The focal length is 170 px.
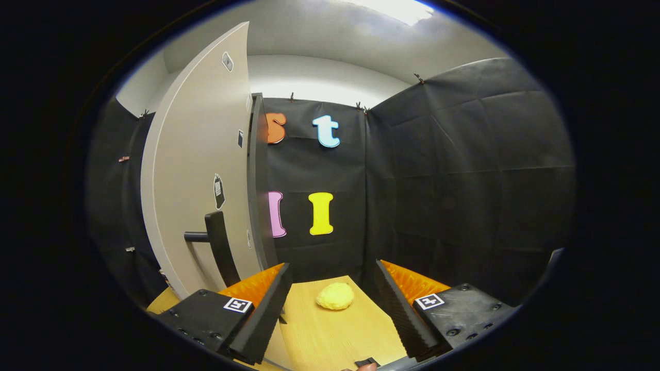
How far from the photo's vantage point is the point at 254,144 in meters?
0.324

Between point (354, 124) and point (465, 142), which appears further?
point (354, 124)

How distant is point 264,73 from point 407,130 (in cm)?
111.0

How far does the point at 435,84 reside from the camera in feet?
1.579

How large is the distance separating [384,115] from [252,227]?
0.891 metres

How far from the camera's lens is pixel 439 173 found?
538mm

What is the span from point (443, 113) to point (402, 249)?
0.707m

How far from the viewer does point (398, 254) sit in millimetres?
703

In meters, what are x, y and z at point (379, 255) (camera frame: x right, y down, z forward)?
(0.270, 0.415, 0.823)

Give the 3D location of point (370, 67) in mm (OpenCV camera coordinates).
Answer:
(441, -1554, 1334)

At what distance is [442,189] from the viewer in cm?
52.6

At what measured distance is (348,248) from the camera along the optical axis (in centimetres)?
91.1

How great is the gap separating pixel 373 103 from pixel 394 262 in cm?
121.8

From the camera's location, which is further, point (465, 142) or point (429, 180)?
point (429, 180)

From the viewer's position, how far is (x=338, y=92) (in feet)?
3.321

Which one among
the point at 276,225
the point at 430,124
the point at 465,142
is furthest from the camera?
the point at 276,225

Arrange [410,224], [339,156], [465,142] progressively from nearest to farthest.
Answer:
[465,142] < [410,224] < [339,156]

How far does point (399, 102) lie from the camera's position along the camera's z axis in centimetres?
69.7

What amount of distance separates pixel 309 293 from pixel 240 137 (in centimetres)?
71.3

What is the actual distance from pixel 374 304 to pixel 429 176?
0.613 meters

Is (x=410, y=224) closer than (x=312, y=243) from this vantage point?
Yes

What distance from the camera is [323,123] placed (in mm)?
884

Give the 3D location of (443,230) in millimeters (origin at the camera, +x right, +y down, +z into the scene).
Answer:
(424, 176, 507)
